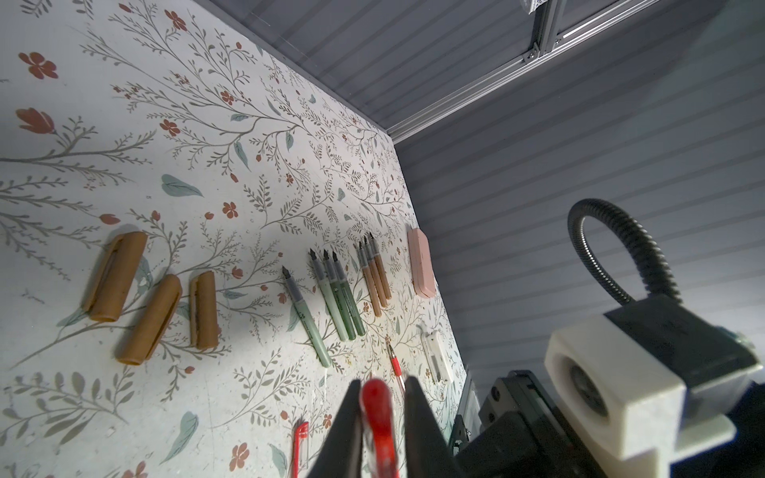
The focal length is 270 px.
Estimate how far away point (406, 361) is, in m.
0.492
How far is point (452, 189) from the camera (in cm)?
81.4
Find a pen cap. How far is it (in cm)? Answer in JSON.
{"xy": [375, 403], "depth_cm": 7.5}
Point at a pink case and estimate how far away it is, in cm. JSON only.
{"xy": [420, 265], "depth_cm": 63.7}
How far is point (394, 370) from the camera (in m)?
0.441
